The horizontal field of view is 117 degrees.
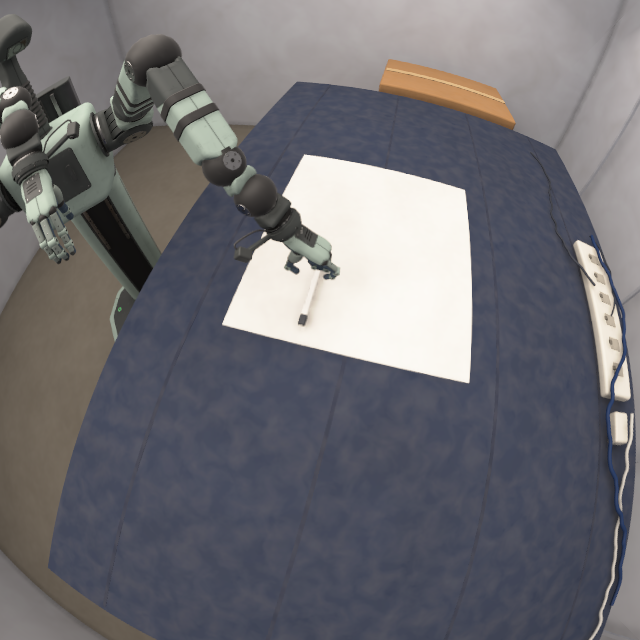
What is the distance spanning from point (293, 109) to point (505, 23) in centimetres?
159.2

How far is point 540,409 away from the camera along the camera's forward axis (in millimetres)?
550

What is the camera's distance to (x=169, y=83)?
318mm

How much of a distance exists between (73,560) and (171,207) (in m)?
1.969

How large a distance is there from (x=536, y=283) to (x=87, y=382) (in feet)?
6.262

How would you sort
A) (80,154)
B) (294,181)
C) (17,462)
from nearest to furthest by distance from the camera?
(80,154) < (294,181) < (17,462)

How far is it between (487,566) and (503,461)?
0.715ft

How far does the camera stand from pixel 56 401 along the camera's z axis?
3.982 feet

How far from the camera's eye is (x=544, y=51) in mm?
1101

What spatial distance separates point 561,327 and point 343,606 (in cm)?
79.8

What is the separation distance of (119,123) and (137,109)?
90 mm

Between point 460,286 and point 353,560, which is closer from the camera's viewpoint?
point 353,560

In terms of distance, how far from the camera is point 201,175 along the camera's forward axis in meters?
1.973

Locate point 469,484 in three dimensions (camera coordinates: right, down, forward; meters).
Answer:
(0.281, 0.309, 0.487)

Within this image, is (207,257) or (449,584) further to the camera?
(207,257)

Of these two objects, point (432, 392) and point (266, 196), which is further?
point (432, 392)

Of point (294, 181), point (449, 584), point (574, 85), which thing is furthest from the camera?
point (574, 85)

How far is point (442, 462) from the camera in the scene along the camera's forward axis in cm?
50.9

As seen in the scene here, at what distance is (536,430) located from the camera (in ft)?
1.736

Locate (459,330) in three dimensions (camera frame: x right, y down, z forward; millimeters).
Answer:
(300, 23, 630)

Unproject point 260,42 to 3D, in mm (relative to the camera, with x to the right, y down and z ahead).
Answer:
(-428, -1998, 1607)

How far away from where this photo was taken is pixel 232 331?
62.1 cm

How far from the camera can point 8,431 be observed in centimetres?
109.4
